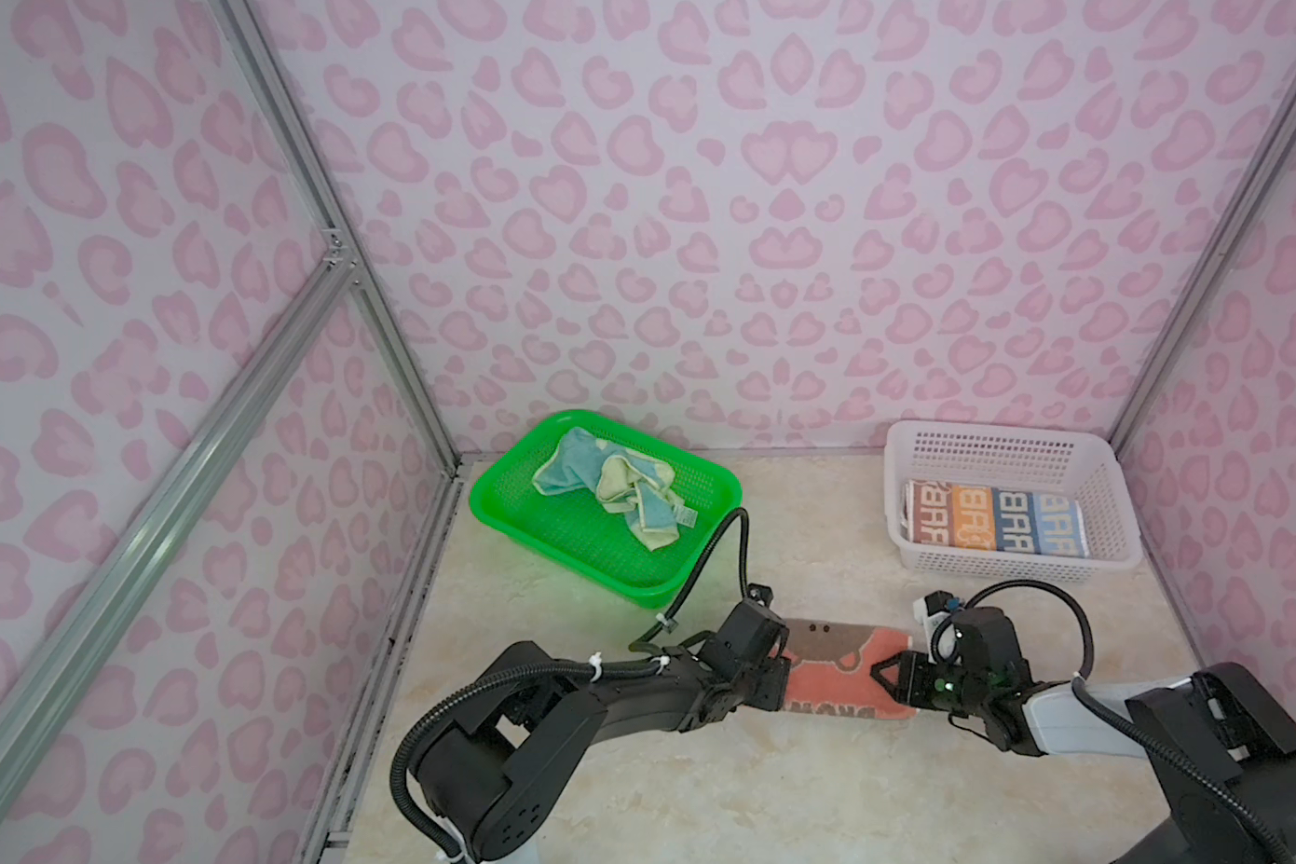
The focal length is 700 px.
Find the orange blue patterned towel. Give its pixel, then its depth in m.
(955, 515), 1.094 m
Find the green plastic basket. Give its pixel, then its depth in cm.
(621, 501), 111.8 cm
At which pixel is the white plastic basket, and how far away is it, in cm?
(1013, 500), 110.1 cm
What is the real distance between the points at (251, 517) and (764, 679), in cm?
62.7
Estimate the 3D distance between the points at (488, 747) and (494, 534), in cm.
57.6
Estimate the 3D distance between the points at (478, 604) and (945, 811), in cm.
71.0
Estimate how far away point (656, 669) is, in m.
0.626
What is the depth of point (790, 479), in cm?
120.4
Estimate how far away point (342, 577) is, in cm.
98.3
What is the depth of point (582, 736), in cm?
48.5
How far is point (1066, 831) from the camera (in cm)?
83.2
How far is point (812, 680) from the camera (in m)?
0.933
